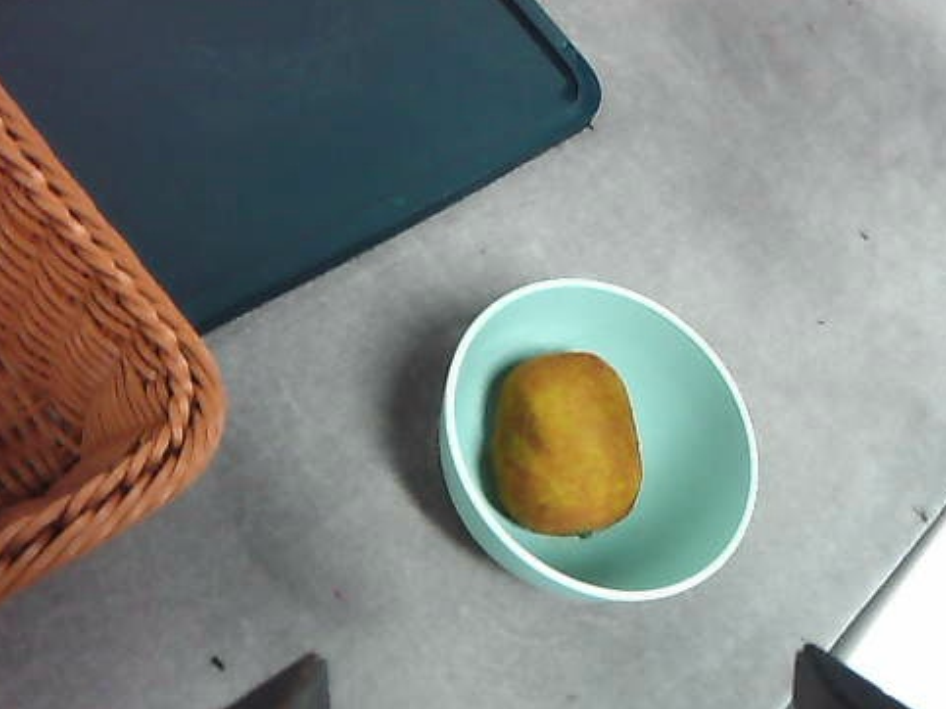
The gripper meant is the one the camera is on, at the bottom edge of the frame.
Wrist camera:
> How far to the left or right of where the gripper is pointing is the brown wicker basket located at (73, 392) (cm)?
15.3 cm to the left or so.
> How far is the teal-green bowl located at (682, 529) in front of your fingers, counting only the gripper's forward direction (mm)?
About 202 mm.
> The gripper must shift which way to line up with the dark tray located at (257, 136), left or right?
Should be left.
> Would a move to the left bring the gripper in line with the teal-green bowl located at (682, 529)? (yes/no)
No
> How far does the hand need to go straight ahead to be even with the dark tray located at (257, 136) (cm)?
27.2 cm in the pointing direction.
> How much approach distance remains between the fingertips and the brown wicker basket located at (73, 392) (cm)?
16.1 cm.
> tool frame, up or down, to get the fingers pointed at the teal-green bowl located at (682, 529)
Move the gripper down.
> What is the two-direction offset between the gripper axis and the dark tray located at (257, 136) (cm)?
It's 12.3 cm to the left and 6.8 cm up.
